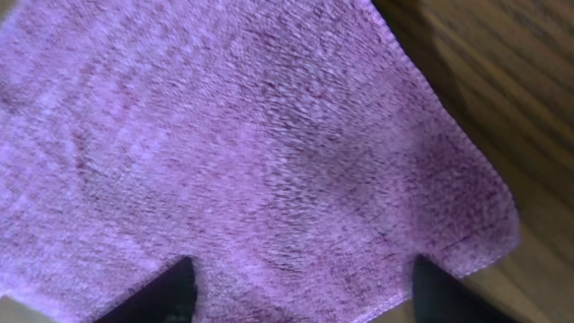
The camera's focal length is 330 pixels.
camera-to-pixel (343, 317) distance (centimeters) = 14.5
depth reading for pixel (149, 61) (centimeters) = 14.3
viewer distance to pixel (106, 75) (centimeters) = 15.2
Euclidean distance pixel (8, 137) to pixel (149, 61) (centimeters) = 10.3
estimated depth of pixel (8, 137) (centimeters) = 18.1
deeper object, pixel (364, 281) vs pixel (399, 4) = pixel (364, 281)
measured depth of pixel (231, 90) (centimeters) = 13.4
